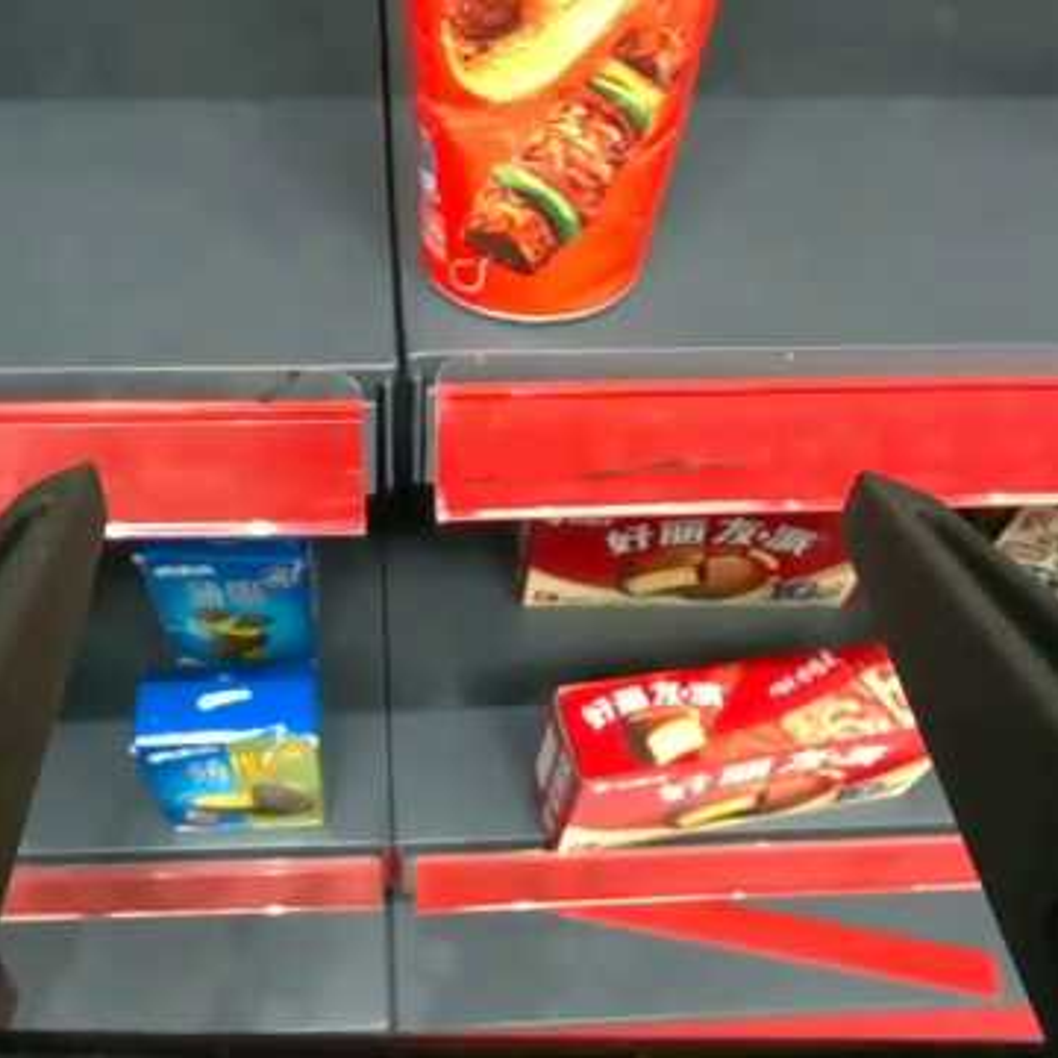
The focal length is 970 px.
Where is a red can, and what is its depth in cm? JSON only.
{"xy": [551, 148], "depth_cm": 22.9}
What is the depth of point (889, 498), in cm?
11.5
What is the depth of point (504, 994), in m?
0.82
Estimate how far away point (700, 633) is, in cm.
65.6
